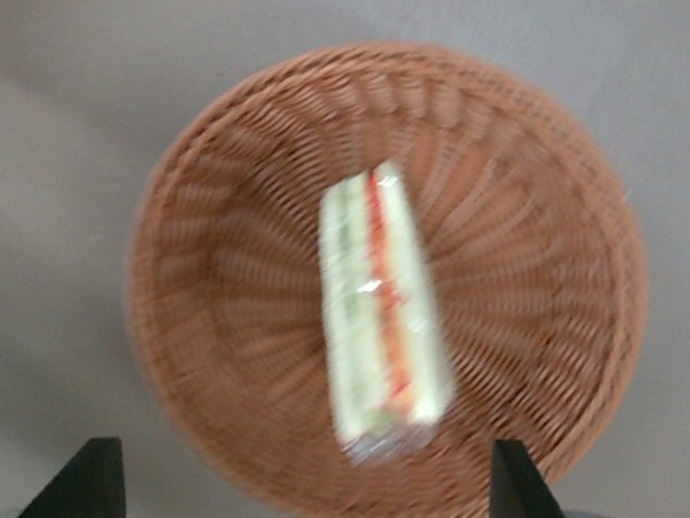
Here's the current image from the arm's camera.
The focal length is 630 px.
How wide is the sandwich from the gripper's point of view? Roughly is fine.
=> Approximately 6cm.
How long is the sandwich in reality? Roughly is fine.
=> Approximately 15cm.
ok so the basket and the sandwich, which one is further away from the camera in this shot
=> That's the basket.
